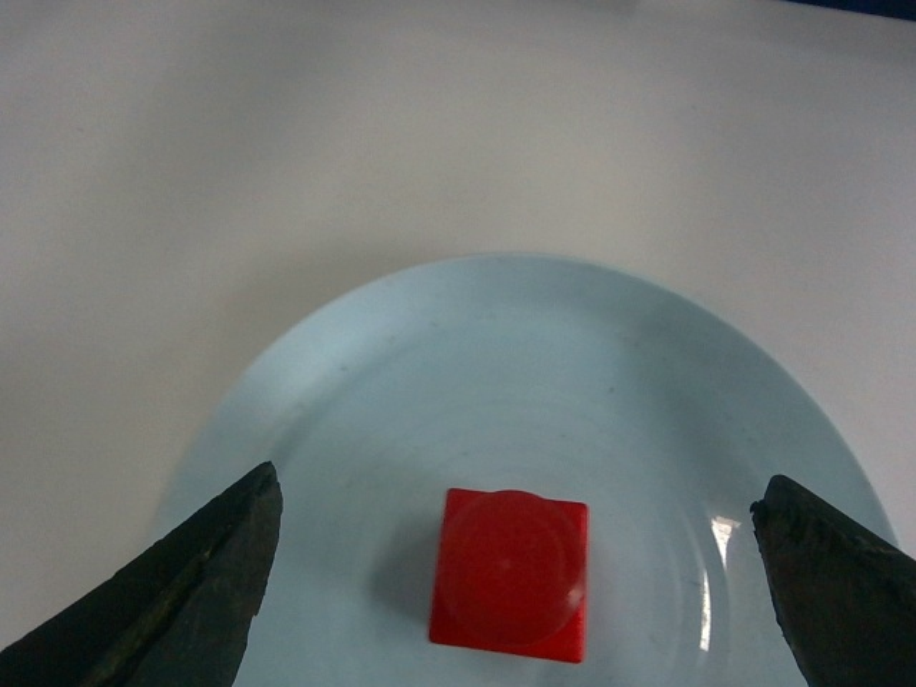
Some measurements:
Check the distance from my fingertips to the red block. Reply in plain English.
Distance is 26 mm.

